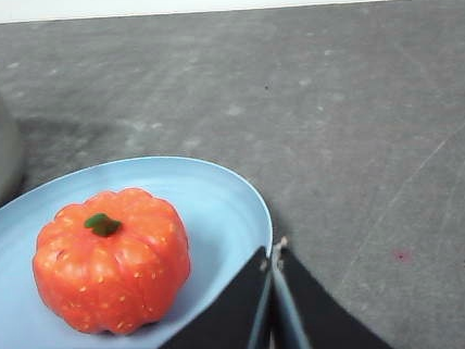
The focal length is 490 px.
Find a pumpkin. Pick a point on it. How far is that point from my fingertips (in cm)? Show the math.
Where the fingertips would meet: pixel (272, 259), depth ≈ 13.4 cm
Pumpkin: pixel (113, 258), depth ≈ 24.1 cm
Forward = object depth − fingertip depth = 24.1 − 13.4 = 10.7 cm
Right of the fingertips ≈ -7.8 cm
Down from the fingertips ≈ 2.0 cm
Total distance = √(forward² + right² + down²) = √(10.7² + (-7.8)² + 2.0²) = 13.4 cm
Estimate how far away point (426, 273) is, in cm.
28.0
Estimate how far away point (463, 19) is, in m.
0.610
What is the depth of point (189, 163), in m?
0.361
